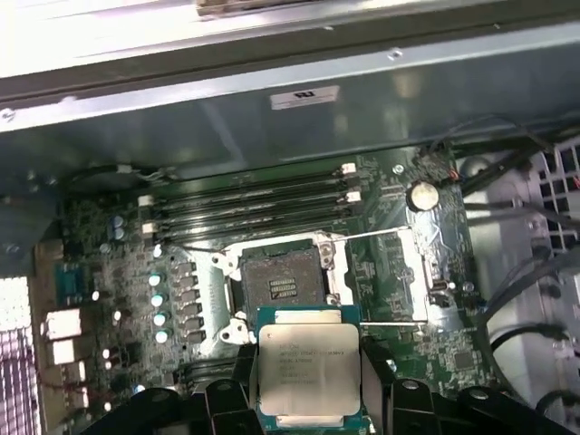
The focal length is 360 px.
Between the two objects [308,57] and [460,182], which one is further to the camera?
[460,182]

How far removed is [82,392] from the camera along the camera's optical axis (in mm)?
248

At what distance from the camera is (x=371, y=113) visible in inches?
7.69

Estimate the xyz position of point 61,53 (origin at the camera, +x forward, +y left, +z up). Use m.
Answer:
(0.307, 0.196, 0.145)

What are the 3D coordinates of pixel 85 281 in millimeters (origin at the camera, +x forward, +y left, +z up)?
(269, 152, -45)

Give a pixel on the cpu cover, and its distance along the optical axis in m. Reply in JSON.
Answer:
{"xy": [421, 266], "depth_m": 0.228}

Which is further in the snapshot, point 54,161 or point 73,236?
point 73,236

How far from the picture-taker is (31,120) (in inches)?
4.92

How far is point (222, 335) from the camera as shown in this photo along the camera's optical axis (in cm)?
26.2

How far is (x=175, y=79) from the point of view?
0.409ft

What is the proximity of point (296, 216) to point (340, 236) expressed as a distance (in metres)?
0.035

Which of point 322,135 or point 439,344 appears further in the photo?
point 439,344

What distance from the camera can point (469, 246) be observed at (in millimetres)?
265

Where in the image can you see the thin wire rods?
(368,234)

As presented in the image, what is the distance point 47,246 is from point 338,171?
212 mm

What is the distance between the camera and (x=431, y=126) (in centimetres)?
23.6

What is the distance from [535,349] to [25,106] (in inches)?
13.61

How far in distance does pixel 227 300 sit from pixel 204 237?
49 mm

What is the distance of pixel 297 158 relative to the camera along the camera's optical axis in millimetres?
266
